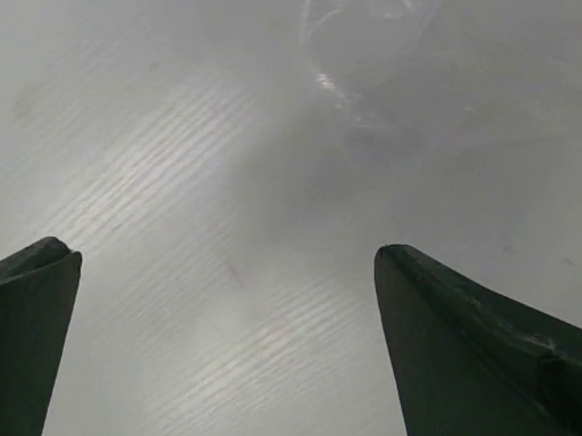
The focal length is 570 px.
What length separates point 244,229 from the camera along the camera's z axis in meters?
0.297

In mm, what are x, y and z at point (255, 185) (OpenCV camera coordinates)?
(-19, -17, 293)

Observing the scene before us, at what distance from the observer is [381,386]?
1.017 ft

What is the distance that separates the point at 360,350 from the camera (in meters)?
0.307

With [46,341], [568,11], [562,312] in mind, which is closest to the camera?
[46,341]

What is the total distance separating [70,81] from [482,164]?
0.213 meters

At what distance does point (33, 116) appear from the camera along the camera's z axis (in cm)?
28.7

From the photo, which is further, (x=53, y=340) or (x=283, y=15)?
(x=283, y=15)

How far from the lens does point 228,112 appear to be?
28.7 cm

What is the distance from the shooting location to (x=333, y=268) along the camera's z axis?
0.984 feet

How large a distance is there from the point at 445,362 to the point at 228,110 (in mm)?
208

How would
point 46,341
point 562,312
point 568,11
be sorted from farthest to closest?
point 562,312
point 568,11
point 46,341

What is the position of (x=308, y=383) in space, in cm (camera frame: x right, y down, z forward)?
(0.9, 8.8, 31.0)

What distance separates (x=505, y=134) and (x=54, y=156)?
0.230 meters

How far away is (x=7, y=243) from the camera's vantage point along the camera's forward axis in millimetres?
298

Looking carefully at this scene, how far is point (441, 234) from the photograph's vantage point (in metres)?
0.297

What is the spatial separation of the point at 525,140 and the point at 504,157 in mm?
13

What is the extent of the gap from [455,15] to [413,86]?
0.039 m

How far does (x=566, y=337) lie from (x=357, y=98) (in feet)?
0.683

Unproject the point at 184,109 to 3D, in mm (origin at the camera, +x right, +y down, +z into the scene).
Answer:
(-55, -56, 287)

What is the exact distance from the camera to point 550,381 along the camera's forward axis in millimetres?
73

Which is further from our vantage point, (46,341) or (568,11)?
(568,11)
